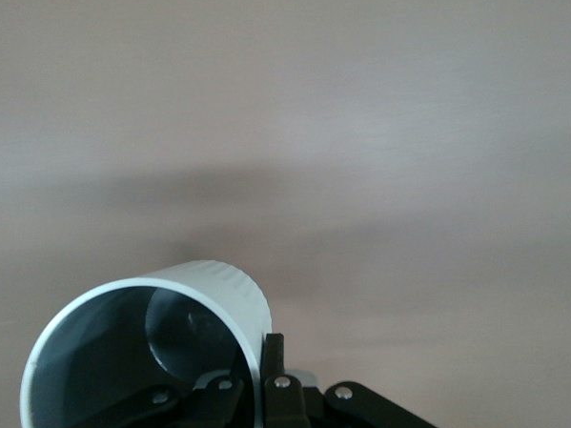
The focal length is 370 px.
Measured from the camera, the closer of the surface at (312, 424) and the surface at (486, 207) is the surface at (312, 424).
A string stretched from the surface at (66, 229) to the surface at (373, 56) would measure 30.0cm.
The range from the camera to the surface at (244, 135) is 30.6cm.
